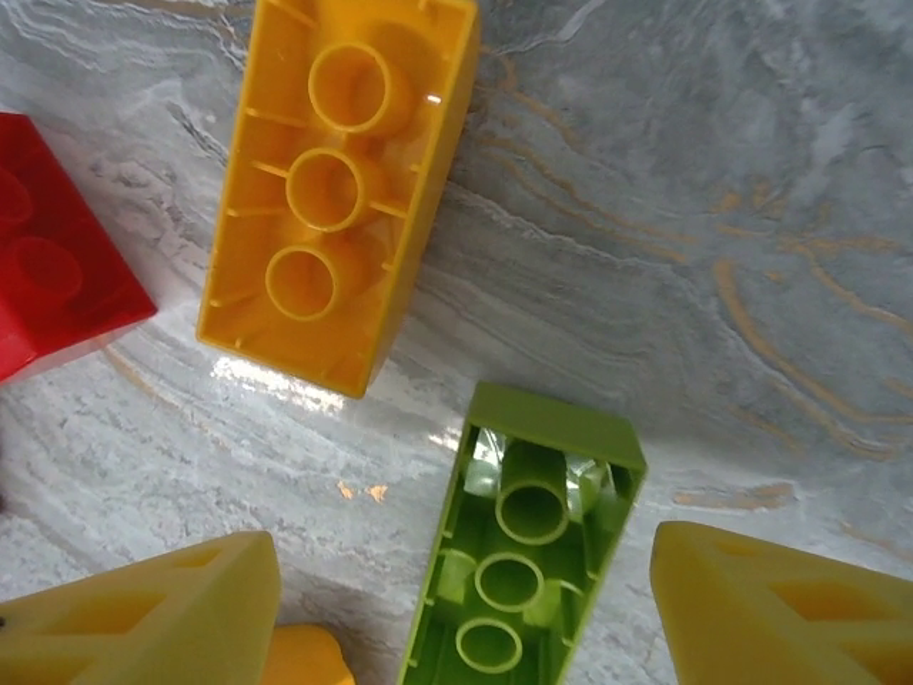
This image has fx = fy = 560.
Query: If something struck the red brick located at (x=50, y=273) on its left as seen in the photo, would the red brick located at (x=50, y=273) move toward the edge or the middle of the frame?
[A] the middle
[B] the edge
Result: [A] the middle
Query: Is this statement true or false: the upside-down green brick located at (x=521, y=558) is not to the left of the orange brick located at (x=335, y=187)?
[A] false
[B] true
Result: [B] true
Query: Turning the camera which way, left or right, would fail to move the red brick located at (x=50, y=273) toward the centre of the frame?
[A] right
[B] left
Result: [A] right
Query: After swapping the orange brick located at (x=335, y=187) with the upside-down green brick located at (x=521, y=558), is the upside-down green brick located at (x=521, y=558) on the right or left side of the orange brick located at (x=335, y=187), as seen by the camera?
[A] left
[B] right
Result: [A] left
